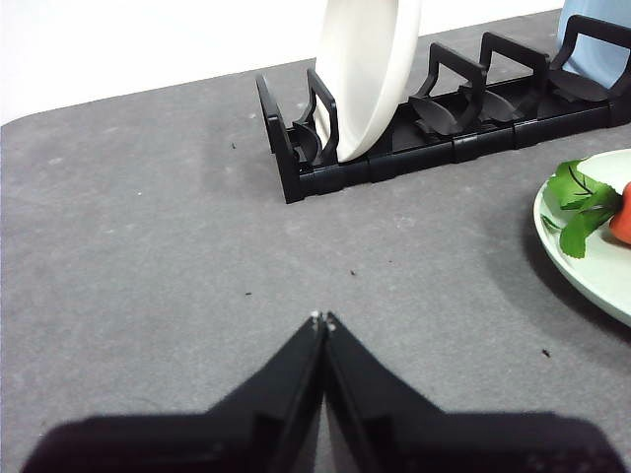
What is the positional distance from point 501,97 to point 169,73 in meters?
0.52

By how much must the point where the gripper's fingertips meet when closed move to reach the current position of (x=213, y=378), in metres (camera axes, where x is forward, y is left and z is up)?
(0.122, 0.062, -0.054)

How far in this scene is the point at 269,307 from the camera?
294 millimetres

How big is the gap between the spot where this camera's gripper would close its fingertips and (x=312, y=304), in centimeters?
15.9

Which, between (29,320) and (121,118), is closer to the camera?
(29,320)

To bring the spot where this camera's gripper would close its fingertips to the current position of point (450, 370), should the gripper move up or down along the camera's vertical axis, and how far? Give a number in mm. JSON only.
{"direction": "down", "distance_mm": 44}

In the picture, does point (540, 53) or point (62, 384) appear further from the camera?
point (540, 53)

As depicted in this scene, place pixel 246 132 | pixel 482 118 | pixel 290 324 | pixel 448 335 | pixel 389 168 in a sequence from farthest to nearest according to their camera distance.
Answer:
pixel 246 132, pixel 482 118, pixel 389 168, pixel 290 324, pixel 448 335

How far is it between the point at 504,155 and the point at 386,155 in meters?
0.11

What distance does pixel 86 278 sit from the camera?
34.4 cm

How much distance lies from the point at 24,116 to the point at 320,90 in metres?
0.55

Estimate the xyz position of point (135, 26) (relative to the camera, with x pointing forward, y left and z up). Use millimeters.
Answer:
(671, 279, 315)

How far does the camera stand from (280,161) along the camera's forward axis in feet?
1.20

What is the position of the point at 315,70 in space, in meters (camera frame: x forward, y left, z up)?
(0.465, 0.007, 0.173)

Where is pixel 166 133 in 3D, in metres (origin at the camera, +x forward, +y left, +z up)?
(0.560, 0.195, 0.130)

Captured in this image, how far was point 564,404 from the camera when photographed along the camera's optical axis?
0.709ft

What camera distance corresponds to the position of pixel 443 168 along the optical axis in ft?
1.32

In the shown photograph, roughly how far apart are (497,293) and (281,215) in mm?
183

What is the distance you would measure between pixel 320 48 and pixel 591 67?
0.905 ft

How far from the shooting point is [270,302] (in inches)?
11.72

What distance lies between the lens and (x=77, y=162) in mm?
526

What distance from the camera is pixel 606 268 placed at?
27.6 centimetres

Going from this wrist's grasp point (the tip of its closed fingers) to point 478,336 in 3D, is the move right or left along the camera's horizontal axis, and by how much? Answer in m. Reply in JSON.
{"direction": "right", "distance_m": 0.088}

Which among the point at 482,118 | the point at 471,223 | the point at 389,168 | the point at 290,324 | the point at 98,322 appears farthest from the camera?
the point at 482,118

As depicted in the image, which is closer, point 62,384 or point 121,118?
point 62,384

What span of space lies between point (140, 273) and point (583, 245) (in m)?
0.30

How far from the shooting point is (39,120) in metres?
0.67
